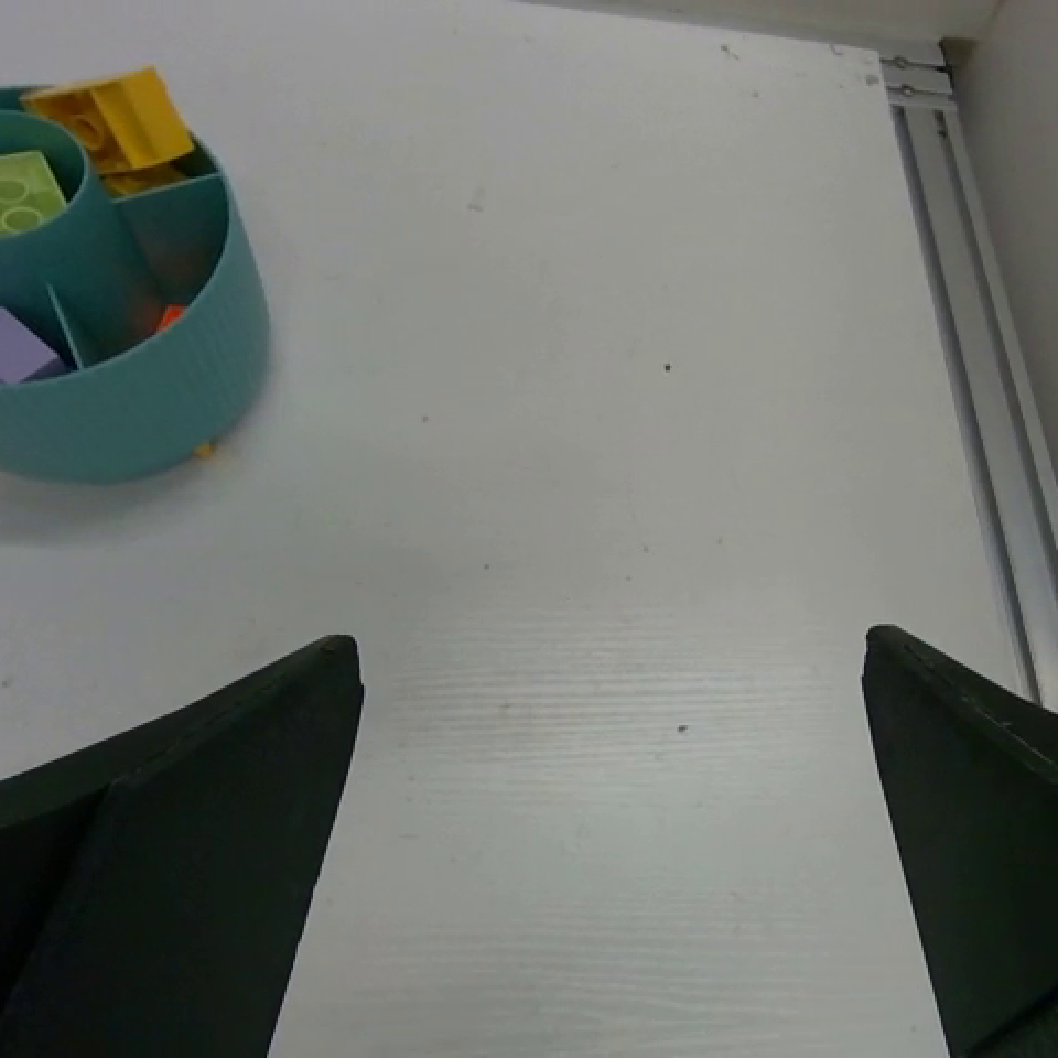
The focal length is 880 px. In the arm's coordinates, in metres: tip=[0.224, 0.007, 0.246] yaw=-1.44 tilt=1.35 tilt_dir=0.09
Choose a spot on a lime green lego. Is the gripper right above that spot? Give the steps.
Lime green lego: pixel (7, 192)
Spot straight below the gripper: (547, 839)
Offset right in the image ≈ -0.210 m
Offset up in the image ≈ 0.207 m
Image right, in the arm's axes = (cos(yaw), sin(yaw)) = (cos(-1.44), sin(-1.44)) = (0.130, -0.991)
Image up, in the arm's axes = (-sin(yaw), cos(yaw)) = (0.991, 0.130)
Move = offset right × image right + offset up × image up = -0.210 × (0.130, -0.991) + 0.207 × (0.991, 0.130) = (0.178, 0.235) m
Target = tip + move = (0.224, 0.007) + (0.178, 0.235) = (0.402, 0.242) m
Distance to move = √(0.178² + 0.235²) = 0.295 m
Lined up (within 0.02 m)? 0.295 ≥ 0.02, so no
